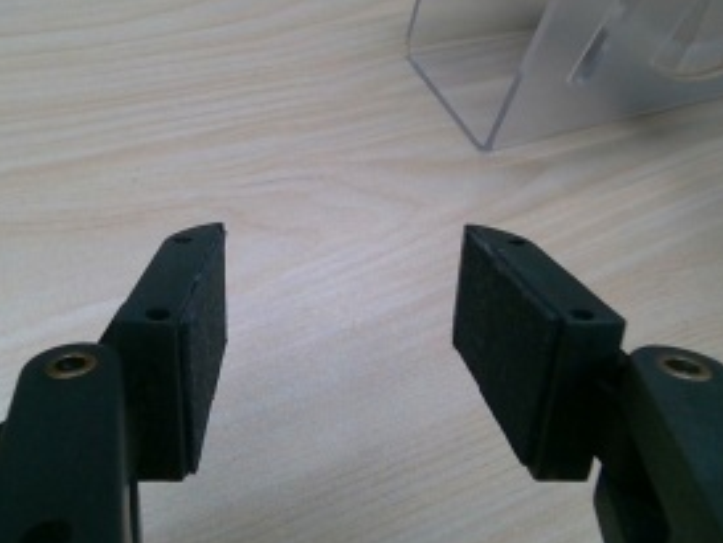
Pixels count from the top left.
Prompt: Of the spot at pixel 599,186 and the spot at pixel 139,245, which is a longer way from the camera?
Response: spot at pixel 599,186

Prompt: hey which is further back, the spot at pixel 9,282 or the spot at pixel 689,17
Response: spot at pixel 689,17

Prompt: What's the z-distance of the spot at pixel 125,417 from the camera? I need it in cm.
Response: 6.5

Prompt: For this image, determine the depth of the spot at pixel 260,263. I need it in cm.
Response: 17.8

Prompt: Checking: how far is the spot at pixel 337,165 from my camera right now? I need it in cm.
Response: 20.8

Prompt: dist the spot at pixel 599,186 to the spot at pixel 9,282? I need it in cm.
Response: 20.6

